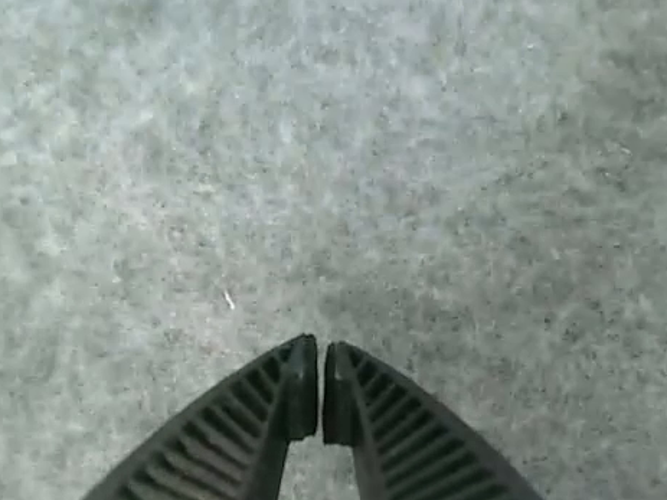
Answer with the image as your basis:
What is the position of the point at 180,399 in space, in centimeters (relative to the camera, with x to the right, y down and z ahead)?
(-3.2, 3.1, 13.9)

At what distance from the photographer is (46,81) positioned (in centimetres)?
14.6

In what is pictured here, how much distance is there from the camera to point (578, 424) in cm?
13.3

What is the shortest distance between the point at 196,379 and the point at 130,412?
0.01 m

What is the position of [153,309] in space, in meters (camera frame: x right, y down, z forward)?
(-0.038, 0.013, 0.141)

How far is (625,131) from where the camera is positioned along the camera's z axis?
0.14m

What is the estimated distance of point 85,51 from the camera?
5.77 inches

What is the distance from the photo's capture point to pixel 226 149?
143mm

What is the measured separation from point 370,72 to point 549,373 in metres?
0.07

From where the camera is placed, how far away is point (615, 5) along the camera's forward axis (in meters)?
0.14

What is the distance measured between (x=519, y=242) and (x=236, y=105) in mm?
68

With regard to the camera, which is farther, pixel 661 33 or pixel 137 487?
pixel 661 33

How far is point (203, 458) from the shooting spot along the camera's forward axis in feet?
0.31

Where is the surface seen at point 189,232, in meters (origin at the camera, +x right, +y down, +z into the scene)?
(-0.031, -0.004, 0.142)

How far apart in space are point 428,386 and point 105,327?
0.227 feet

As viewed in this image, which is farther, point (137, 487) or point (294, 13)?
point (294, 13)

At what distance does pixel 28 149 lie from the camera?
5.72 inches

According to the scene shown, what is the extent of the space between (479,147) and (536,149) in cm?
1.3

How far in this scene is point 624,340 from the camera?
134mm

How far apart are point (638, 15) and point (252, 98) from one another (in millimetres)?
87
